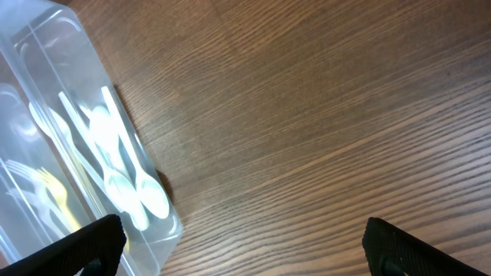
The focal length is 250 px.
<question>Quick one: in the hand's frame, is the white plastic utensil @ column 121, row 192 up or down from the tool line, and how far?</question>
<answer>down by 122 mm</answer>
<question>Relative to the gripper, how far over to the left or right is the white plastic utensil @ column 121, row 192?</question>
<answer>left by 154 mm</answer>
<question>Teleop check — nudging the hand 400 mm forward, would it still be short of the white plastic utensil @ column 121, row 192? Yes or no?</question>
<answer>no</answer>
